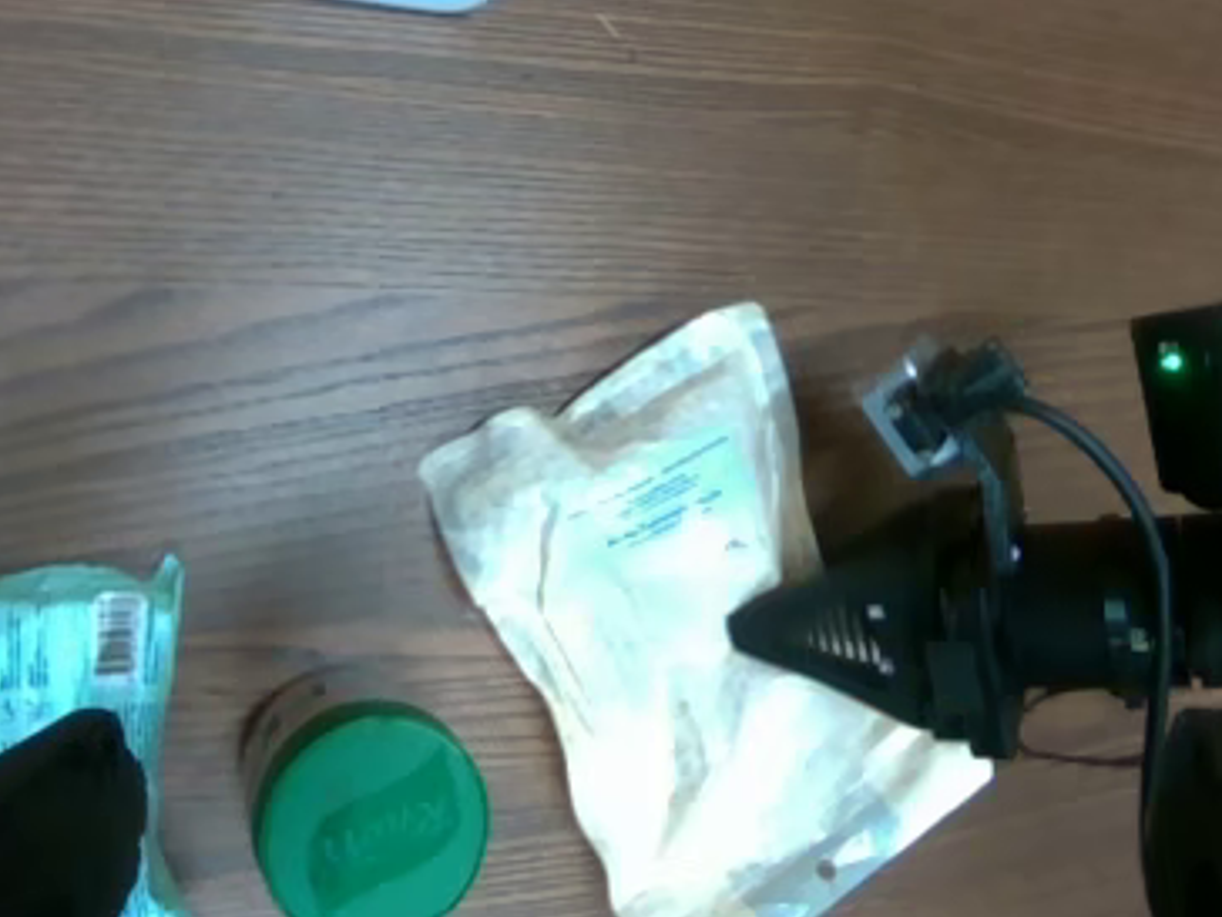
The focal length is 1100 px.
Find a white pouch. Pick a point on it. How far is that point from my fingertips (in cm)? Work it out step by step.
Where the fingertips would meet: at (587, 775), depth ≈ 9.5 cm
White pouch: at (619, 505), depth ≈ 39.6 cm
Forward = object depth − fingertip depth = 39.6 − 9.5 = 30.1 cm
Right of the fingertips ≈ 0.8 cm
Down from the fingertips ≈ 0.8 cm
Straight-line distance = √(forward² + right² + down²) = √(30.1² + 0.8² + 0.8²) = 30.1 cm
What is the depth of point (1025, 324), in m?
0.51
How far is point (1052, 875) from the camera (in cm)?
49.0
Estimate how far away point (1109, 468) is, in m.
0.35
